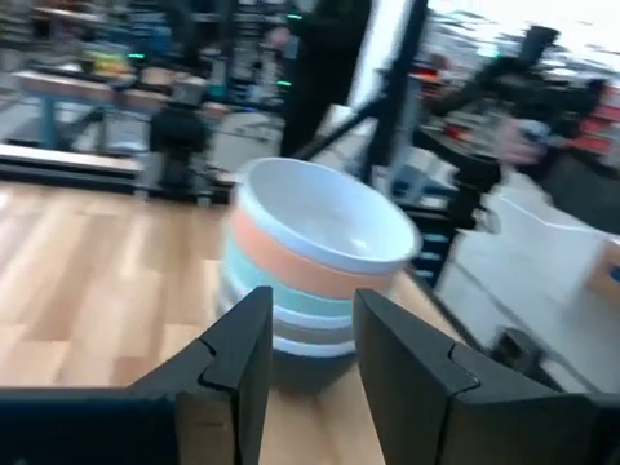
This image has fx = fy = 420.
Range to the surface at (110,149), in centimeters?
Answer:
253.6 centimeters.
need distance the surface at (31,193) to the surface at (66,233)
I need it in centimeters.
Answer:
14.6 centimeters.
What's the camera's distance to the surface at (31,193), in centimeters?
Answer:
62.8 centimeters.
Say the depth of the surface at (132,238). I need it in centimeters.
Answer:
57.8 centimeters.
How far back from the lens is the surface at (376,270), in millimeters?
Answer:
299 millimeters.
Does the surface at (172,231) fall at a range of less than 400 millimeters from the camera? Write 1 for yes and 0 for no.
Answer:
0
